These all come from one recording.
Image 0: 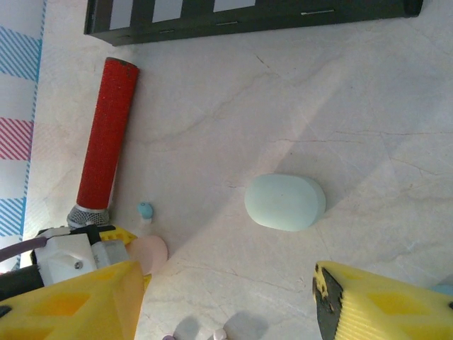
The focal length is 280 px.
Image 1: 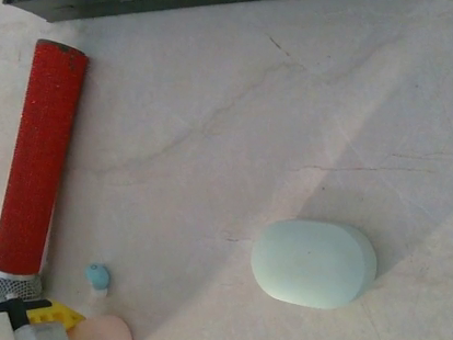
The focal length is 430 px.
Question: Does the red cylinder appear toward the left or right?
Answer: Left

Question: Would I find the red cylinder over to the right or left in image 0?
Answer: Left

